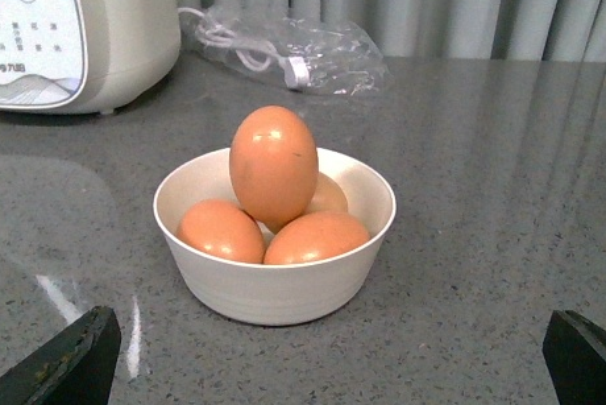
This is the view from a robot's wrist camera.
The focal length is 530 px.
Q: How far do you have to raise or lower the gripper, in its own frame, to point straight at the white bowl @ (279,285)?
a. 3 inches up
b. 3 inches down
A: b
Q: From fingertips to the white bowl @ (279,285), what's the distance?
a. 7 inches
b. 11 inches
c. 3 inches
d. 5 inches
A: d
